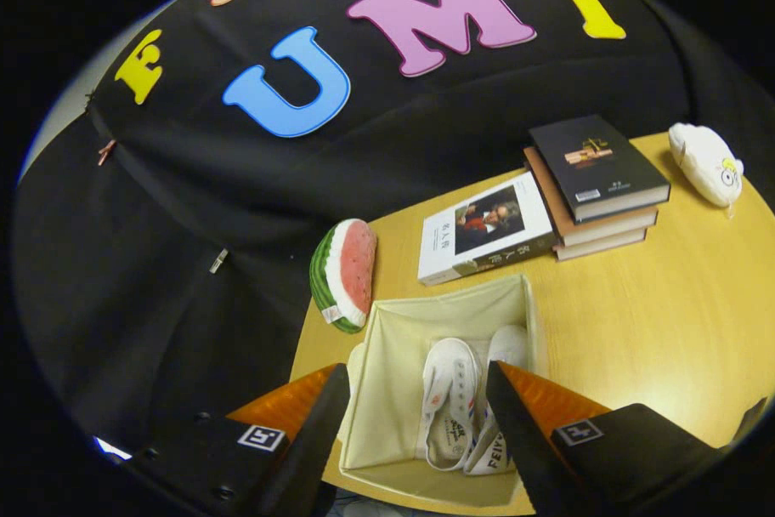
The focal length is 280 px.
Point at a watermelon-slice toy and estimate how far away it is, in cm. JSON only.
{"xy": [343, 274], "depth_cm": 55.3}
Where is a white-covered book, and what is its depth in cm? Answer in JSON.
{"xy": [483, 229], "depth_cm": 48.0}
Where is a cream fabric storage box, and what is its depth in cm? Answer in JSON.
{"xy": [394, 352], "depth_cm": 35.9}
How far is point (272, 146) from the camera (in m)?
0.647
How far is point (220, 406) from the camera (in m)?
0.656
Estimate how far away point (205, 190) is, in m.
0.720
